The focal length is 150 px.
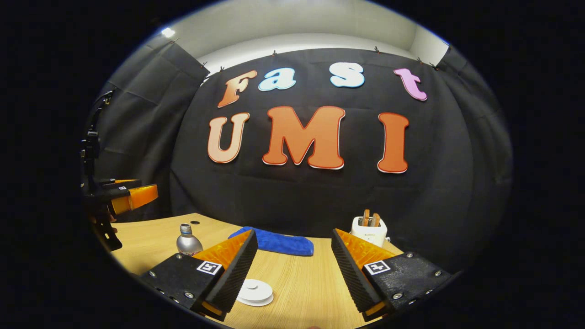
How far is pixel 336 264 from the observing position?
37.3cm

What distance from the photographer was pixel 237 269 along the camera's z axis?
75mm

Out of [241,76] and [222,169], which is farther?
[241,76]

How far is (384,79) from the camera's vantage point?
0.529 meters

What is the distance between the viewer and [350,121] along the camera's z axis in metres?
0.552

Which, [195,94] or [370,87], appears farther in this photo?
[195,94]

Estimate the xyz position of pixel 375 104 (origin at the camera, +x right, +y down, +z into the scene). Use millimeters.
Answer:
(367, -326, 525)

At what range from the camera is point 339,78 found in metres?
0.614

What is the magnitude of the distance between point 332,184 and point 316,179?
0.068 metres

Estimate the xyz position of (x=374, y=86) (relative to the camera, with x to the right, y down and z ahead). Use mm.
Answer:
(404, -470, 542)

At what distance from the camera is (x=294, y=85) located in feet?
2.234

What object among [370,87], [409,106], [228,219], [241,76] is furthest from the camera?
[241,76]

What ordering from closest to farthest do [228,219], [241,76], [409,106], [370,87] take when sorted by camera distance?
[409,106]
[370,87]
[228,219]
[241,76]

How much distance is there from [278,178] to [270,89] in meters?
0.574

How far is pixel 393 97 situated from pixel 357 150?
387 mm

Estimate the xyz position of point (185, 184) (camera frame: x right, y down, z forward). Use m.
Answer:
(-0.742, 0.126, 0.786)

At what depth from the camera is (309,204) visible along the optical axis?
59.6 cm

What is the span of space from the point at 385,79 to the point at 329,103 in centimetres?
39.5

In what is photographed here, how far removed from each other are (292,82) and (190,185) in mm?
948

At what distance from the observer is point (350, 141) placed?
54.7 centimetres

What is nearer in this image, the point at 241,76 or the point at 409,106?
the point at 409,106

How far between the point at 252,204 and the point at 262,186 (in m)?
0.117

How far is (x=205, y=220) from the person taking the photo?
656mm
